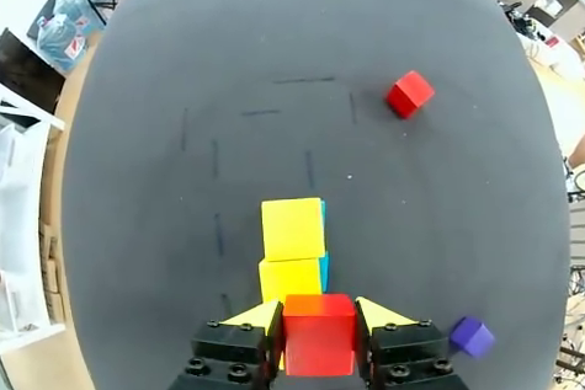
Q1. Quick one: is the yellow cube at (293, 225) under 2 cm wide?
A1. No.

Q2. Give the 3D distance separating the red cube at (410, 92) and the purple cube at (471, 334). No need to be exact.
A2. About 23 cm.

